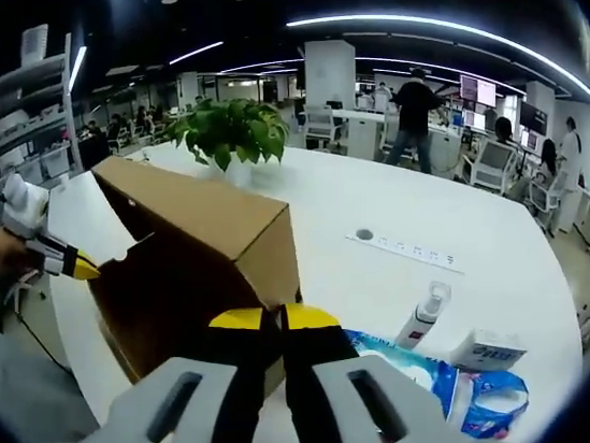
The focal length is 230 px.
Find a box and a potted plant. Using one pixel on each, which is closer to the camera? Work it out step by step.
Box: pixel (142, 295), depth ~ 31.3 cm
Potted plant: pixel (233, 133), depth ~ 61.4 cm
Comparison: 31.3 < 61.4
Closer to the camera: box
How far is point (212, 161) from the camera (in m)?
0.698
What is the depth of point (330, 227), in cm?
51.1
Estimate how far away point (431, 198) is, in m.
0.620
